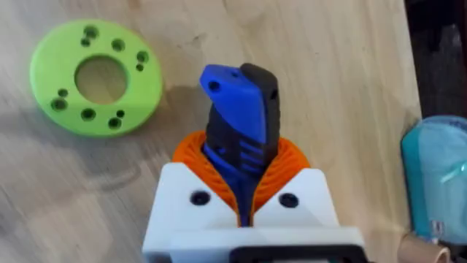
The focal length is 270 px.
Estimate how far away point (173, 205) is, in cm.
13.6
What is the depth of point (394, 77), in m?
0.462
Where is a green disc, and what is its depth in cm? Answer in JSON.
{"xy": [85, 39], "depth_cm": 20.2}
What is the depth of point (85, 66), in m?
0.215
